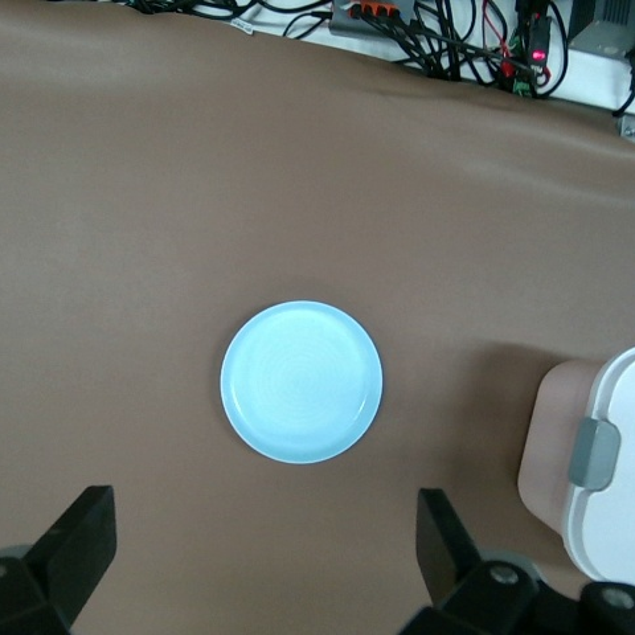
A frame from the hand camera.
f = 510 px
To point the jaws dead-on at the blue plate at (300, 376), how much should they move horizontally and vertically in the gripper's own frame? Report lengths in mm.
right 13, down 38
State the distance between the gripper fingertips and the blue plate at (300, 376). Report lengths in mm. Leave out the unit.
435
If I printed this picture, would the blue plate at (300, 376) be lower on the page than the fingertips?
no
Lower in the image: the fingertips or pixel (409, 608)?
pixel (409, 608)
